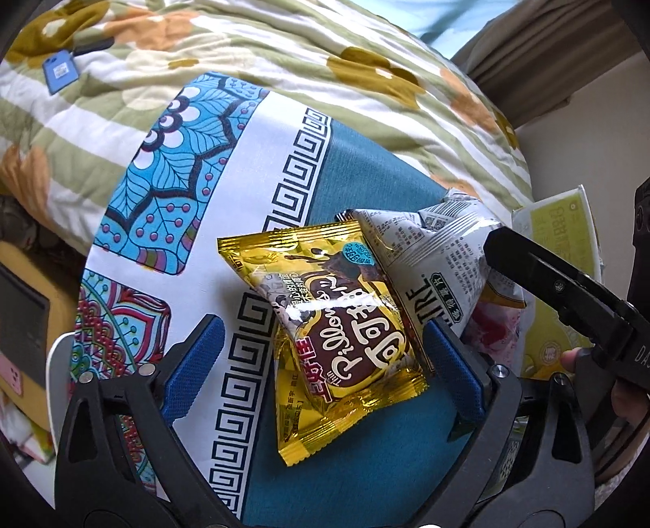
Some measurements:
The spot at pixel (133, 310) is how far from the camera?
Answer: 107 mm
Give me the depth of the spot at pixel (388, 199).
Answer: 196 mm
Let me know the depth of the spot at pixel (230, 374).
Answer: 121 mm
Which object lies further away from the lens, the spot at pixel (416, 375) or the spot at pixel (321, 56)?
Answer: the spot at pixel (321, 56)
